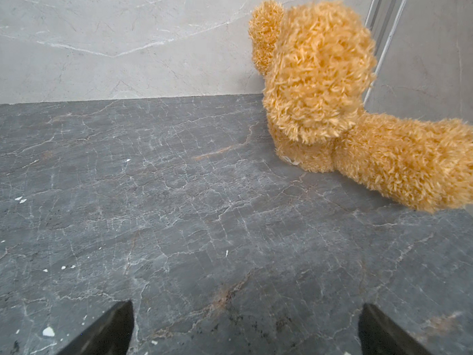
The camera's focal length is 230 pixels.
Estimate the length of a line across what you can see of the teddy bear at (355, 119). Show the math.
Real size ≈ 24.5 cm
Edge pixels: (249, 21), (450, 208)
Apparent size = √((450 − 249)² + (208 − 21)²) = 275 px
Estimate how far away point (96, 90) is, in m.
0.387
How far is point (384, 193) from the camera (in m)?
0.212
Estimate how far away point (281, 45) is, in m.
0.138
